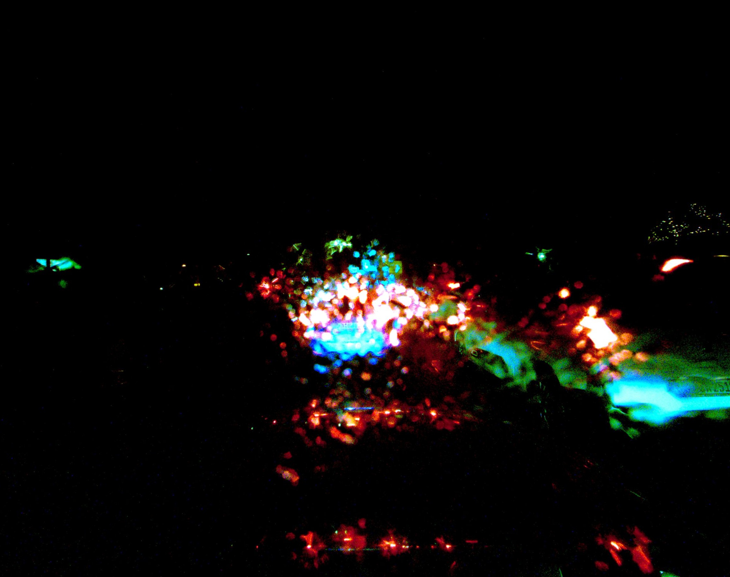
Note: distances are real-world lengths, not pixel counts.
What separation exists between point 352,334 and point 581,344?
367 centimetres

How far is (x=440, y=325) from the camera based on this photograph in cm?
985

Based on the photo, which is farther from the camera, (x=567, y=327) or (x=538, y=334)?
(x=538, y=334)

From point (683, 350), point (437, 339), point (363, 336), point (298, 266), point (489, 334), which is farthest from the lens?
point (298, 266)

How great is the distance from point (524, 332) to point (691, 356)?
136cm

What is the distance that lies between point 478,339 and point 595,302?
247cm

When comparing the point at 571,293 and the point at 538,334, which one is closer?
the point at 571,293

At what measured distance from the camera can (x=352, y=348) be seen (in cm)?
563

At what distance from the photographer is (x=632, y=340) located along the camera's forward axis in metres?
2.62

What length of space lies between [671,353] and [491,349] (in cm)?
207

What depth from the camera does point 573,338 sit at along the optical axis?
2.79 m

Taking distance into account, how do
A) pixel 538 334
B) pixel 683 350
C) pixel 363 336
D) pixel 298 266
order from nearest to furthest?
pixel 683 350
pixel 538 334
pixel 363 336
pixel 298 266

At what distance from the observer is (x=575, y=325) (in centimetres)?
283

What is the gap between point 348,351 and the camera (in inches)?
223

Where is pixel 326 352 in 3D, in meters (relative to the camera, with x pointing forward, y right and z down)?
(5.68, -0.71, 1.15)

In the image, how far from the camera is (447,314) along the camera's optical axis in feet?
32.2

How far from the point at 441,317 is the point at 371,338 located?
186 inches

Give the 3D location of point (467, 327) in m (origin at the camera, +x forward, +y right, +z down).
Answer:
(5.77, 1.91, 0.71)

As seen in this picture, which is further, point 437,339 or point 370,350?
point 437,339

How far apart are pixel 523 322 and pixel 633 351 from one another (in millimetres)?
1161

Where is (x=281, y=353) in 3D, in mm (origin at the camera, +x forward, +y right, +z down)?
(7595, -2053, 1583)

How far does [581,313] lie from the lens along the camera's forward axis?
2.80 m

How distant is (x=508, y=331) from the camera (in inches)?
158
